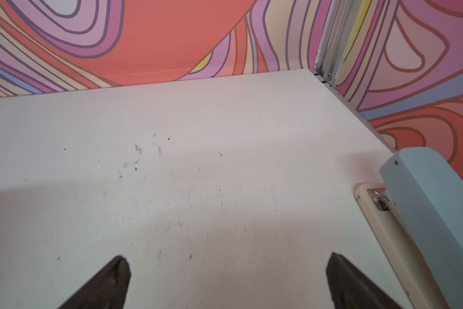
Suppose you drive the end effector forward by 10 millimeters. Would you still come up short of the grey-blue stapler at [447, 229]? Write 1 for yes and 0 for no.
1
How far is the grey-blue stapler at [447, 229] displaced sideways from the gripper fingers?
right 138 millimeters
